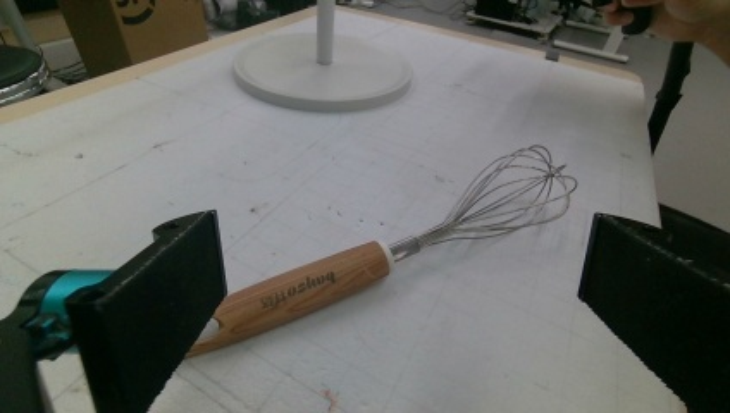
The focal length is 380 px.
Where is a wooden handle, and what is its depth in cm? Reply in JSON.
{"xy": [293, 295], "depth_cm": 19.2}
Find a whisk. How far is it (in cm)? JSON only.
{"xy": [515, 198], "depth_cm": 29.9}
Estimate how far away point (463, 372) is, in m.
0.184
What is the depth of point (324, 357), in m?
0.184
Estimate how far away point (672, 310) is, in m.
0.068
